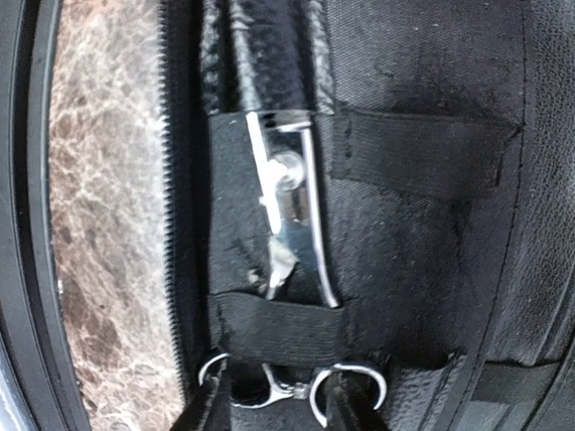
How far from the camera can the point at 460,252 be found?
0.080 meters

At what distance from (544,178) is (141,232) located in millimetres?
113

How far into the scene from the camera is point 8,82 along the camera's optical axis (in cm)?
8.3

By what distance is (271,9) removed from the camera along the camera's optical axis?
0.207 ft

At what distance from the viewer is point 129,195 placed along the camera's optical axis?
0.092 m

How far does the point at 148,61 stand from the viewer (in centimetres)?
8.0

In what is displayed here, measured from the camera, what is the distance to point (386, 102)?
0.072 meters

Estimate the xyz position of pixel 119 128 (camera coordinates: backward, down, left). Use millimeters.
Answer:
(-86, -24, 47)

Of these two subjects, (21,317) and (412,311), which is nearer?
(412,311)

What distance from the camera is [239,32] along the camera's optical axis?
0.064 meters

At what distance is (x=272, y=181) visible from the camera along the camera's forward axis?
3.00 inches

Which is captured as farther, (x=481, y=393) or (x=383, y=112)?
(x=481, y=393)

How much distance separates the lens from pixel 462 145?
66mm

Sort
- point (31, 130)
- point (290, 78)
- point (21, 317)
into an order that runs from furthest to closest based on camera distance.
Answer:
point (21, 317), point (31, 130), point (290, 78)

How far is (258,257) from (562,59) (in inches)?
3.71

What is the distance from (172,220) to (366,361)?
2.60 inches

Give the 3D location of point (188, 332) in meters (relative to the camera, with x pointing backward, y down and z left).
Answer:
(-0.087, 0.032, 0.026)

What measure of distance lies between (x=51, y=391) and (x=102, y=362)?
0.053 m

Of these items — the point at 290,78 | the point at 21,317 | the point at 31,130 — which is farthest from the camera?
the point at 21,317

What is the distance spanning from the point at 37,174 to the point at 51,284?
41 millimetres

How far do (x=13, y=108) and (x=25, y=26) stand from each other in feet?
0.091

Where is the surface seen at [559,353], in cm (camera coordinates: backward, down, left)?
(-8.4, 4.6, -9.1)
